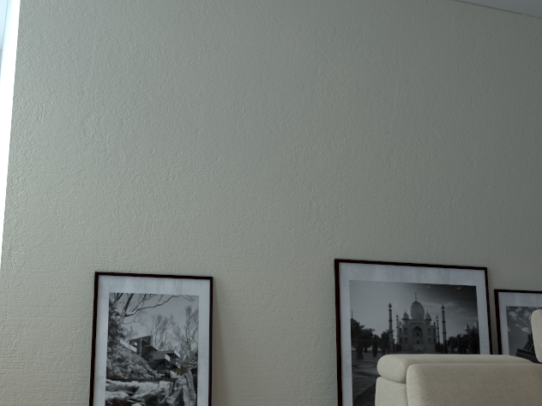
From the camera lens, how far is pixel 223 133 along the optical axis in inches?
184

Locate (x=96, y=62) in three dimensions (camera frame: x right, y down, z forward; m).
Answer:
(-1.01, -0.81, 4.43)

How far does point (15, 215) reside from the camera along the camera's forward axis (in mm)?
4230

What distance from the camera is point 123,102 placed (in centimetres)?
447

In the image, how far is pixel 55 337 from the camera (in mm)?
4277

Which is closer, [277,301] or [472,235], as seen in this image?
[277,301]

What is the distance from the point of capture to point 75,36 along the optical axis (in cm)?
439

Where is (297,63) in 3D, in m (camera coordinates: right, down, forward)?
(0.17, -0.89, 4.88)

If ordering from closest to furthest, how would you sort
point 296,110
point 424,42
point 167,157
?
1. point 167,157
2. point 296,110
3. point 424,42

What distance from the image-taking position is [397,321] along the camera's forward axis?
16.3 feet

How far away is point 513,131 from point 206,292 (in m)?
2.55

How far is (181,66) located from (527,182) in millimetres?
2652

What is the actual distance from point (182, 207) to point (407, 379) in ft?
6.00

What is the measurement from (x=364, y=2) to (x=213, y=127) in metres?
1.38

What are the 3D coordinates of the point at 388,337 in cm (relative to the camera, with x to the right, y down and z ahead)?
(77, 87, 492)

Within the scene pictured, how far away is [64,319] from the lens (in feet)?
14.1

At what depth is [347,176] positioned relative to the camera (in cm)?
498

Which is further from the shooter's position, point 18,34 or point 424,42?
point 424,42

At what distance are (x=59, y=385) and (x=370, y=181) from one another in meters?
2.32

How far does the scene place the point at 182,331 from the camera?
4466 millimetres

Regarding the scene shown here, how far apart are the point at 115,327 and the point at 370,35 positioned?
2507 millimetres

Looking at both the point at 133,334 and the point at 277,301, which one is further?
the point at 277,301

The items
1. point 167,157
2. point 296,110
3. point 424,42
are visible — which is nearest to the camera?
point 167,157
